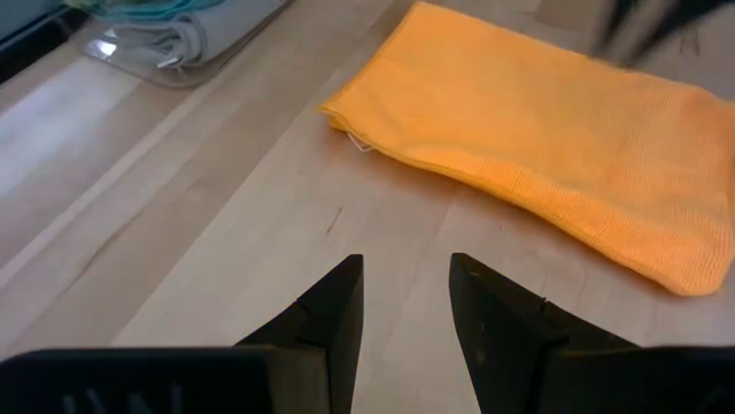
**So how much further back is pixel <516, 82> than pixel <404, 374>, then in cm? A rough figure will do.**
13

